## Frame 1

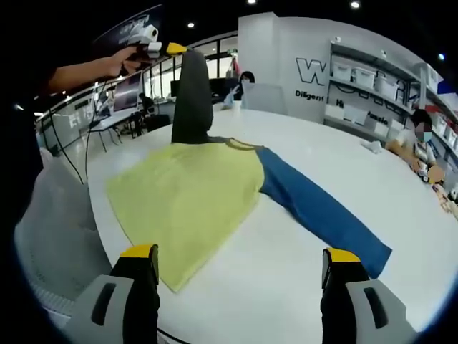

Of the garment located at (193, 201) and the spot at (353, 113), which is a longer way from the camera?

spot at (353, 113)

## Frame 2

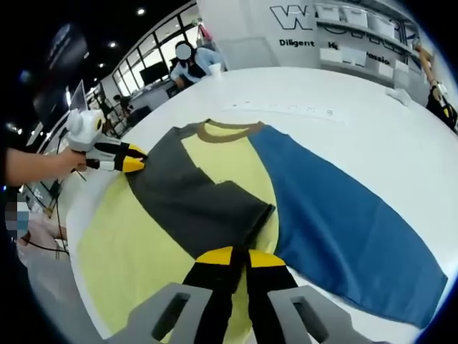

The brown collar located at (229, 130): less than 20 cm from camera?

No

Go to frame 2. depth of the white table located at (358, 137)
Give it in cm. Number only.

19.5

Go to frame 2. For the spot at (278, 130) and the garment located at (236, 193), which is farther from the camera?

spot at (278, 130)

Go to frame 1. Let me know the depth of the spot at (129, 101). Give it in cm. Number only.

63.0

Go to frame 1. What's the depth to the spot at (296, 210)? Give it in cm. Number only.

24.8

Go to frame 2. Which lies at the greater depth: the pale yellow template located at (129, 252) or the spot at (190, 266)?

pale yellow template located at (129, 252)

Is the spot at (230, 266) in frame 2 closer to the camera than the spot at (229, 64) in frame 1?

Yes

